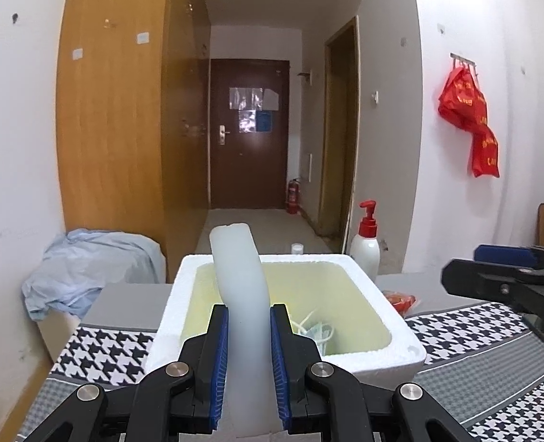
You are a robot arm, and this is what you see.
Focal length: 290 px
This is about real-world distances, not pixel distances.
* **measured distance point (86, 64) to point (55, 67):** 7.5 inches.
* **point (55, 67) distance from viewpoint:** 41.3 inches.
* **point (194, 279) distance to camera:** 9.9 inches.
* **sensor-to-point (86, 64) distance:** 43.0 inches.
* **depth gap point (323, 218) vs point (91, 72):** 75.3 inches.
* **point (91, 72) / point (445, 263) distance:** 87.2 inches.
